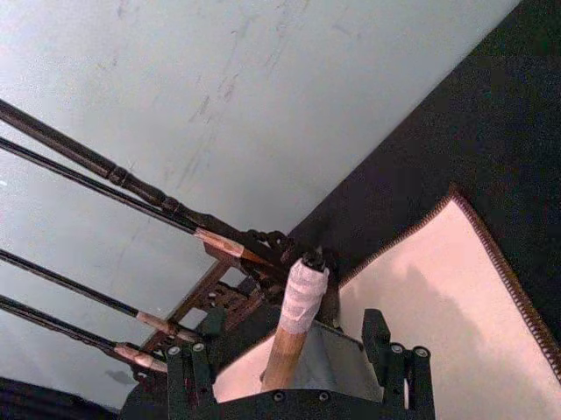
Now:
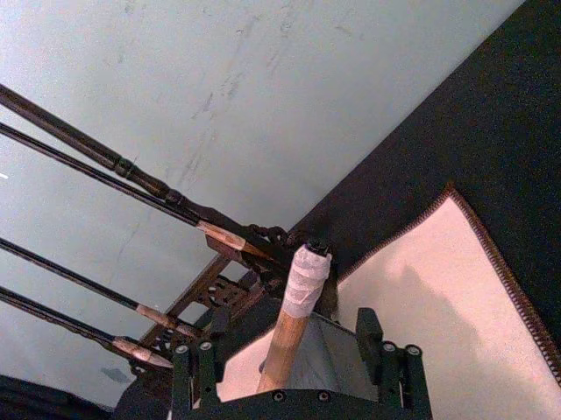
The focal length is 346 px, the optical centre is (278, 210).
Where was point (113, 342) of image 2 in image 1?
[115, 349]
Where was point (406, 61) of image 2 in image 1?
[405, 59]
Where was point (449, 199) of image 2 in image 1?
[451, 202]
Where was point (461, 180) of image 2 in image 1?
[463, 181]
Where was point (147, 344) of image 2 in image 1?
[149, 350]
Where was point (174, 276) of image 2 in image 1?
[175, 280]
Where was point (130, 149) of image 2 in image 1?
[127, 153]
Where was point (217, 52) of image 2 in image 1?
[213, 54]
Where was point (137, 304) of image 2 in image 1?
[137, 312]
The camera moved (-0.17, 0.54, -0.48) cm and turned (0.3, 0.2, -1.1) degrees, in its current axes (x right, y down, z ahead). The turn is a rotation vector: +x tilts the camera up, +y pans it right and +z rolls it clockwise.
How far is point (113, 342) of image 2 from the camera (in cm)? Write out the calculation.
Match in image 1: (115, 349)
Lens distortion: small
Corrected for the turn = (115, 349) rotated by (-0.3, -0.2, 1.1) degrees = (111, 348)
Disparity in y = 348 - 342 = 6 px, too small to triangulate
Depth ≈ 38.0 cm
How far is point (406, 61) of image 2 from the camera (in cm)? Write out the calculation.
Match in image 1: (405, 59)
Lens distortion: small
Corrected for the turn = (405, 59) rotated by (-0.3, -0.2, 1.1) degrees = (406, 64)
Disparity in y = 64 - 61 = 3 px, too small to triangulate
Depth ≈ 33.7 cm
